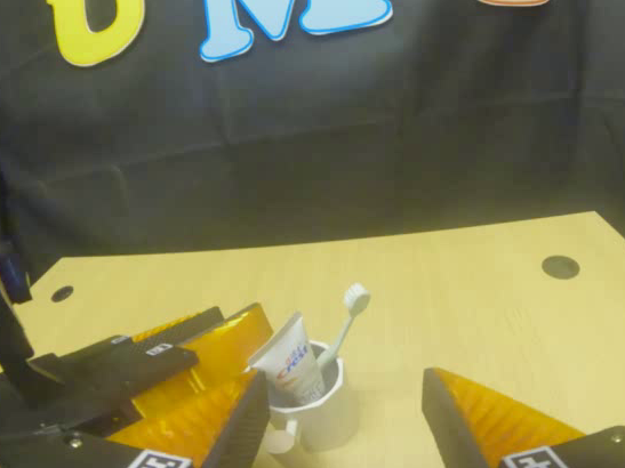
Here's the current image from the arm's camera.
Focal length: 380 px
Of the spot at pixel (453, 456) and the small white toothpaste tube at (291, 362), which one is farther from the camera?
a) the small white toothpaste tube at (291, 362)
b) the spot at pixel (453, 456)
a) the small white toothpaste tube at (291, 362)
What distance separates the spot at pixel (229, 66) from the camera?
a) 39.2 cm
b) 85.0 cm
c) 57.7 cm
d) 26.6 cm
c) 57.7 cm
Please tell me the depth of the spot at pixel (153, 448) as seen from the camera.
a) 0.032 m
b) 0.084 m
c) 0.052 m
b) 0.084 m
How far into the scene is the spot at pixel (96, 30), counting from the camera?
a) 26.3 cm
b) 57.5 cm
b) 57.5 cm
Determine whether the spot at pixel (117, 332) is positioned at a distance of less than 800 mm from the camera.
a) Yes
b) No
a) Yes
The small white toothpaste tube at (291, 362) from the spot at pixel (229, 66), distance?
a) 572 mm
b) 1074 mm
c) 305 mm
a) 572 mm
